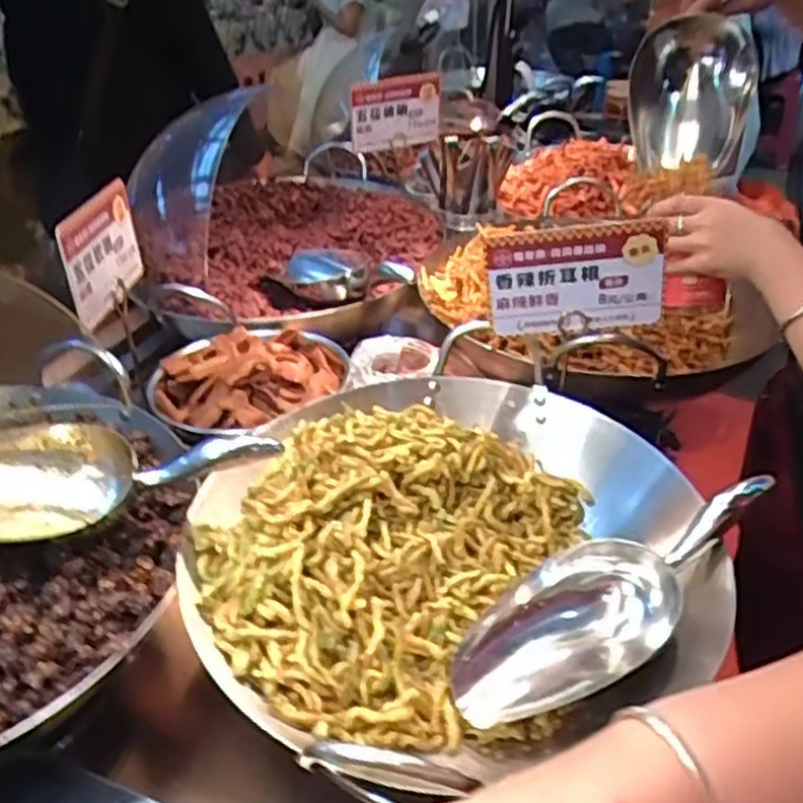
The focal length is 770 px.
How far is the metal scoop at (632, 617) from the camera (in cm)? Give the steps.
Edges: (463, 640), (775, 483)
Physical size ≈ 24.8 cm
Size in the image = √((775 − 463)² + (640 − 483)²) = 349 px
Depth = focal length × physical size / size in the image = 770 × 24.8 / 349 = 54.7 cm
